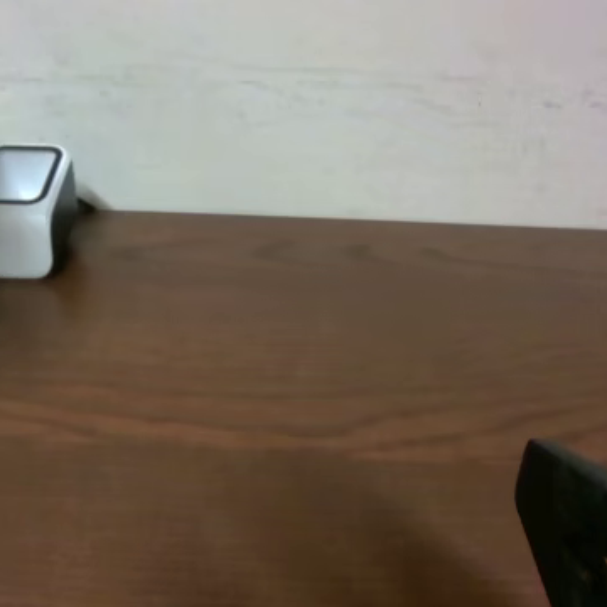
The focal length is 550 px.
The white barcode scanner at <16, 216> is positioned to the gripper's left.
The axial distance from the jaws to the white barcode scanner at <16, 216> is 37 centimeters.
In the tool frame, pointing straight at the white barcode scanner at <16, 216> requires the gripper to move down.
